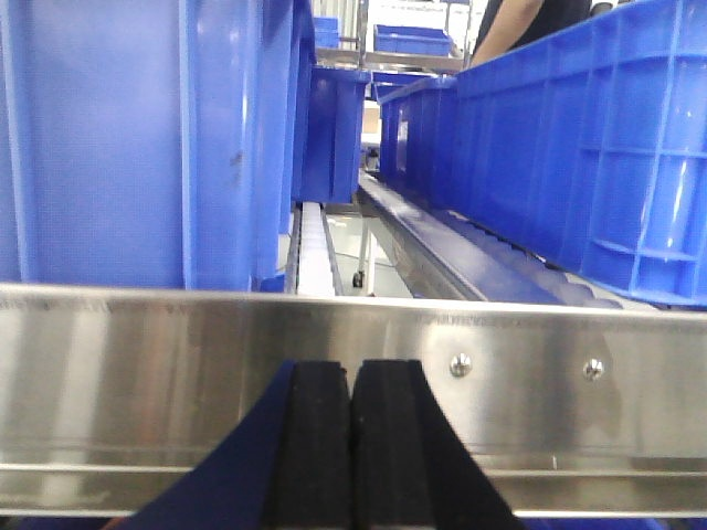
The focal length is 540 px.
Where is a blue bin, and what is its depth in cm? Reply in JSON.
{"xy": [580, 162], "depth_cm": 36.0}
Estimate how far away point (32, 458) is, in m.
0.226
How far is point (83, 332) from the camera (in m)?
0.218
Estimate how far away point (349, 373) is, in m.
0.234
